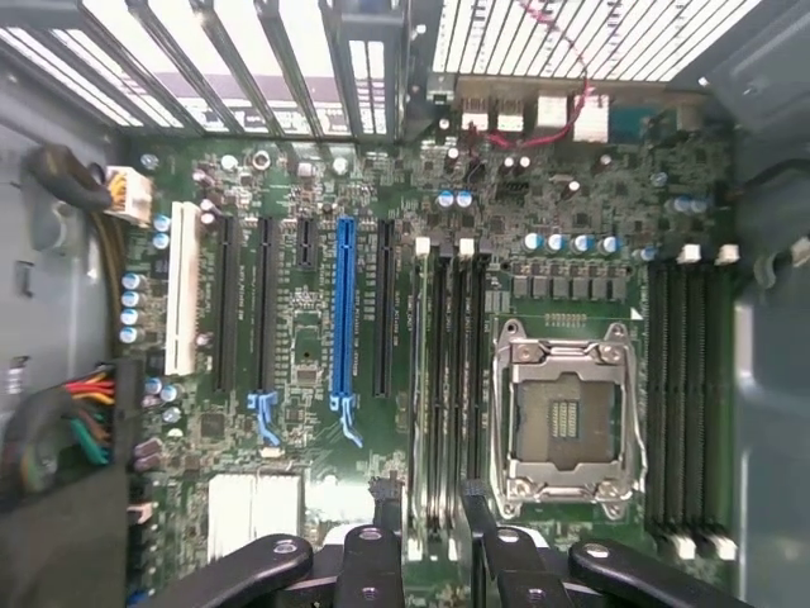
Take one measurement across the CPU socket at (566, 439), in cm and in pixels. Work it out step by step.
Actual size ≈ 8.5 cm
Edge pixels: (566, 501), (568, 339)
Apparent size = √((568 − 566)² + (501 − 339)²) = 162 px
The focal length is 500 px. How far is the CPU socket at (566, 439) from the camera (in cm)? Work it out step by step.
Depth = focal length × actual size ÷ apparent size = 500 × 8.5 ÷ 162 = 26.2 cm
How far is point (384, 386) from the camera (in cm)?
26.2
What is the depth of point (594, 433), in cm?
26.3
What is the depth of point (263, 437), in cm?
26.2
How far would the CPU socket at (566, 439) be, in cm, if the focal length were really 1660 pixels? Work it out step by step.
Depth = focal length × actual size ÷ apparent size = 1660 × 8.5 ÷ 162 = 87.1 cm
